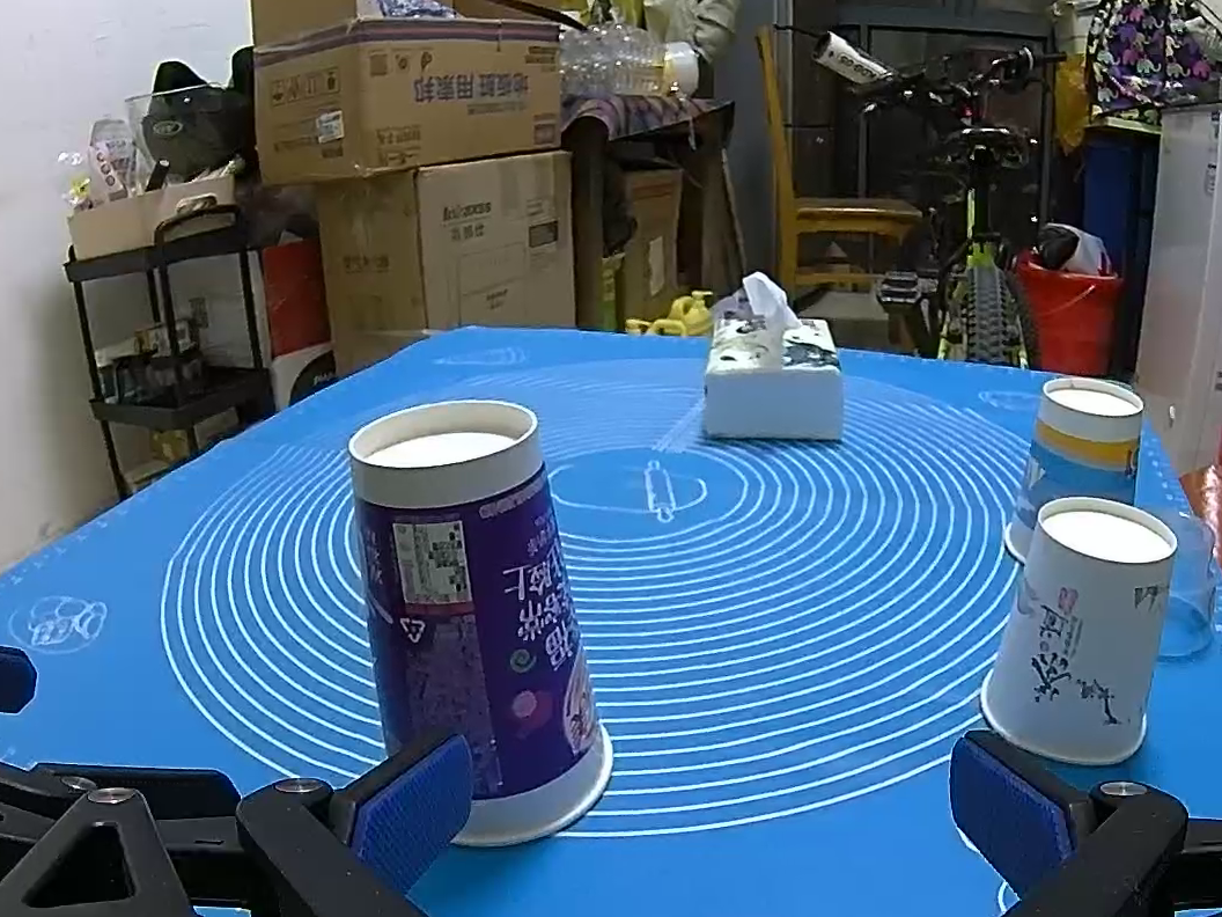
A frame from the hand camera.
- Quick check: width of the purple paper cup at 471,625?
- 6.0 cm
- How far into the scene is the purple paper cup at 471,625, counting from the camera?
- 22.6 cm
